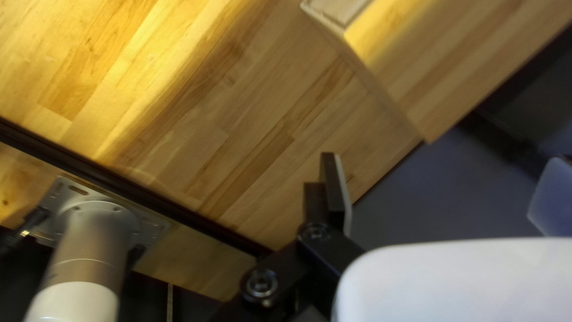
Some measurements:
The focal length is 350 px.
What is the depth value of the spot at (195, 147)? 0.553 m.
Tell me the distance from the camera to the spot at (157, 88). 0.491 m.
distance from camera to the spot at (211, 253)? 0.682 m.
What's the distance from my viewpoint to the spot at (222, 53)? 0.489 m.
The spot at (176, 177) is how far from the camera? 0.574 m.
